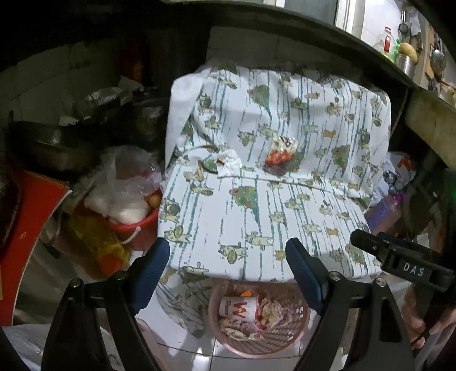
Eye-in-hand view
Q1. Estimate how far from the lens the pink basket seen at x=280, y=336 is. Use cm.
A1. It's 32.6 cm away.

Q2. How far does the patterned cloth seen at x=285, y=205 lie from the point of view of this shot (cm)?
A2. About 40.7 cm.

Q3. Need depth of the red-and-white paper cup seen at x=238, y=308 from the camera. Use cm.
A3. The camera is 37.8 cm from the red-and-white paper cup seen at x=238, y=308.

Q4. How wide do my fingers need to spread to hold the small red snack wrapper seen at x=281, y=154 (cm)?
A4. Around 6.5 cm across.

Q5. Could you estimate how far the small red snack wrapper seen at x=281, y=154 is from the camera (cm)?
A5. Maybe 44.5 cm.

